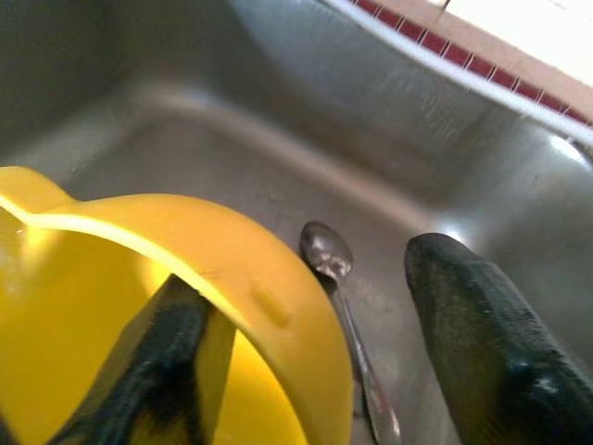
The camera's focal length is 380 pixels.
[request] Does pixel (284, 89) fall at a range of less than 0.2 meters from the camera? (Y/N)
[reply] N
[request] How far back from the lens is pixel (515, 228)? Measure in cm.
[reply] around 30.0 centimeters
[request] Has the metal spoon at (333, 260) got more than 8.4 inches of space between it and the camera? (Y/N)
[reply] Y
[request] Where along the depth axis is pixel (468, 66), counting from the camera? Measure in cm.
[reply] around 27.3 centimeters
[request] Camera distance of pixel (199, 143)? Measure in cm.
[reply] around 35.7 centimeters
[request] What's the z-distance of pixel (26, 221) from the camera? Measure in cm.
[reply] around 7.5 centimeters
